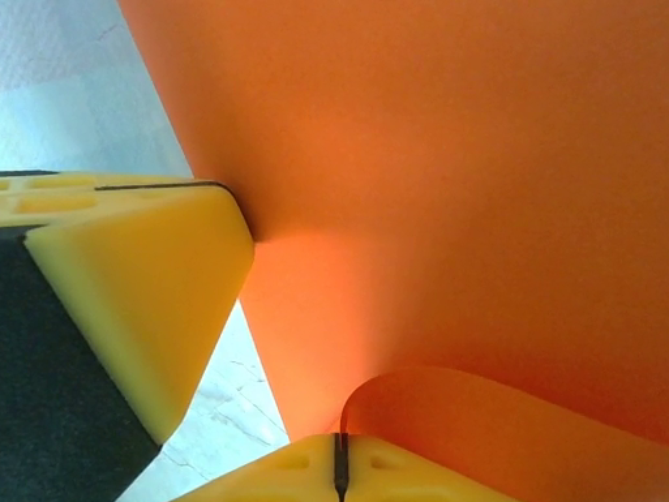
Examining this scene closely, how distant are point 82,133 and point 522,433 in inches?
4.66

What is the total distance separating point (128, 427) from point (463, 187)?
5.6cm

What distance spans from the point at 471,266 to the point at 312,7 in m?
0.039

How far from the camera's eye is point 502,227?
0.062m

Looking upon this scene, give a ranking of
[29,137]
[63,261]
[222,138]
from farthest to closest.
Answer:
[29,137] → [222,138] → [63,261]

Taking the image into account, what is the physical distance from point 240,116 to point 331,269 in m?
0.029

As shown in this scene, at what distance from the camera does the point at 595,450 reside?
66 millimetres

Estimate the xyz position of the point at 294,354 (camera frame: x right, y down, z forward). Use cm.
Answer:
(-0.8, 2.2, 10.6)

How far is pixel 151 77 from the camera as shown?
0.097 meters

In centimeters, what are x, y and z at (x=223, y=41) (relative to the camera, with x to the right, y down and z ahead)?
(-1.7, -3.2, 8.0)

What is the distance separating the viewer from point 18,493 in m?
0.065

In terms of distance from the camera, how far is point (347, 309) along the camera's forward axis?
88 mm

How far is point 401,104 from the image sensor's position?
2.53 inches

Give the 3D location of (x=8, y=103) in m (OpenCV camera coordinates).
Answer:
(-0.096, -0.043, 0.151)

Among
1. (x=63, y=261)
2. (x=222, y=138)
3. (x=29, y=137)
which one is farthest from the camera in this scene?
(x=29, y=137)

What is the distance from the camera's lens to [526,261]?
62 millimetres

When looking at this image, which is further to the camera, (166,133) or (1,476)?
(166,133)

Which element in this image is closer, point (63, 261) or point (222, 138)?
point (63, 261)

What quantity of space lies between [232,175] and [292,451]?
4.9 centimetres

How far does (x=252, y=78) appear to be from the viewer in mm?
79

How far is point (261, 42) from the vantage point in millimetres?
75

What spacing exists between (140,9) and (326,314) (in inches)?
2.47

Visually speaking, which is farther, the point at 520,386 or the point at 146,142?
the point at 146,142
